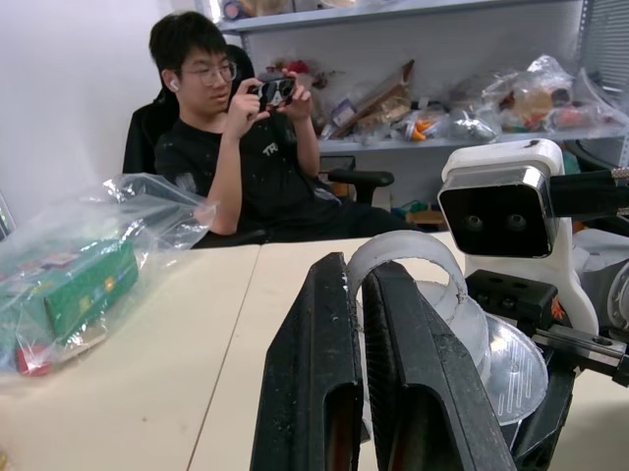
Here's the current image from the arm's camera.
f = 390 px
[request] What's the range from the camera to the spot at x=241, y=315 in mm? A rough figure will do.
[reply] Approximately 484 mm.
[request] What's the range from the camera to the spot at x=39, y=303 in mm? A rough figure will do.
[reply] Approximately 396 mm.
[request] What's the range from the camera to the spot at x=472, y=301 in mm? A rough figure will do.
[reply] Approximately 105 mm.
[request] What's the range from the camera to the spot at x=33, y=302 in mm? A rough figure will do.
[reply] Approximately 394 mm.
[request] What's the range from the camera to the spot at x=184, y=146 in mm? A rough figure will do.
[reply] Approximately 963 mm.
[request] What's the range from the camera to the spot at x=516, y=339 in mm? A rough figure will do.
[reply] Approximately 117 mm.
